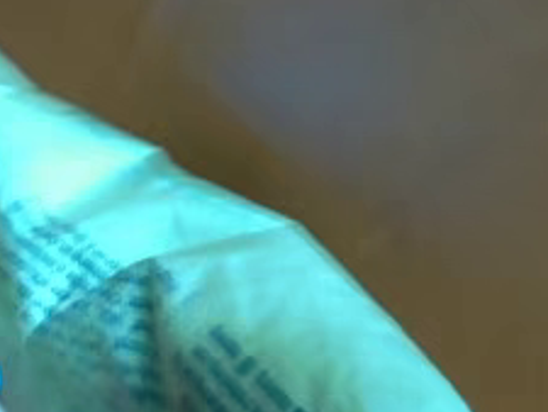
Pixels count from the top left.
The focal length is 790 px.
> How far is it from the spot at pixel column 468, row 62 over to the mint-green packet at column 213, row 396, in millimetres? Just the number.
262
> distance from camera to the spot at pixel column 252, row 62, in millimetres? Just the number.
366
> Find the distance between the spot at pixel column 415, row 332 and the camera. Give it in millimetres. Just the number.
437
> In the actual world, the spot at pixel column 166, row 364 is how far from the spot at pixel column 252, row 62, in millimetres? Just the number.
289
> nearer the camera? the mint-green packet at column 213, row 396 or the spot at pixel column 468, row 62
mint-green packet at column 213, row 396
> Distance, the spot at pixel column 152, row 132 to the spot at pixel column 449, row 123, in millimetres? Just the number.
164
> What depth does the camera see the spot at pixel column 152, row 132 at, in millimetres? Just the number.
425
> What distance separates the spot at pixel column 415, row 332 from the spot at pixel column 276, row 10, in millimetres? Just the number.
196
